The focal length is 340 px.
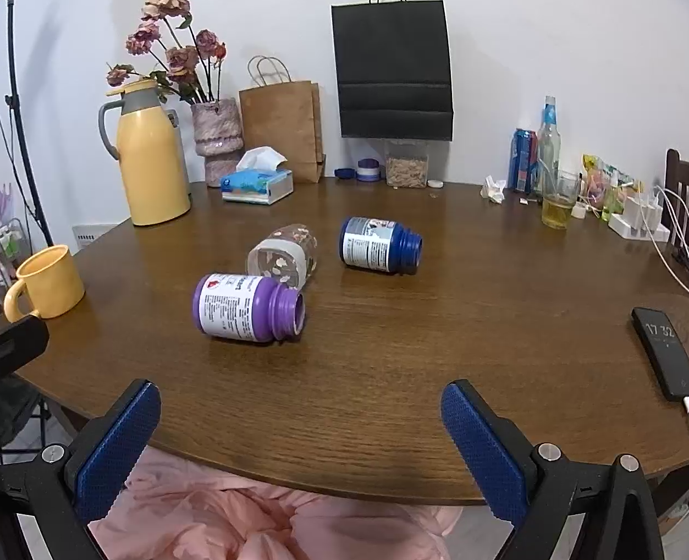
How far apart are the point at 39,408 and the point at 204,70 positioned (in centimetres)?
120.0

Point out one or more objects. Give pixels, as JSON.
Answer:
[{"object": "black phone", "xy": [666, 352]}]

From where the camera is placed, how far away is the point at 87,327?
334mm

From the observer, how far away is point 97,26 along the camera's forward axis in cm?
67.4

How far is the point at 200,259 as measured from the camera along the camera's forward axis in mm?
481

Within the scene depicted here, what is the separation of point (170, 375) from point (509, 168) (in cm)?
88.1

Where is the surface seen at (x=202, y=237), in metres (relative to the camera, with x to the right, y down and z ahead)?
(-0.248, -0.075, 0.554)

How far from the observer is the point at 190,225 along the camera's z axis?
0.61 metres

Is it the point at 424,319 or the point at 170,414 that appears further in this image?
the point at 424,319

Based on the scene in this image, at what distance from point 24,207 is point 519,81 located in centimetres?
214.4

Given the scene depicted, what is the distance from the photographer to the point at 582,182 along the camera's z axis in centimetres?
70.2

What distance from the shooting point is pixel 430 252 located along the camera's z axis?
48.9 centimetres

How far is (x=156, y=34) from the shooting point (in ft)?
1.74

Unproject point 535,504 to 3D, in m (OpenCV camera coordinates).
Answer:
(0.042, 0.046, 0.050)

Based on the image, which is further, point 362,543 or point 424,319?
point 424,319

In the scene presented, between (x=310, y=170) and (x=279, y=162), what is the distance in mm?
141

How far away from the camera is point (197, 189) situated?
2.767 ft
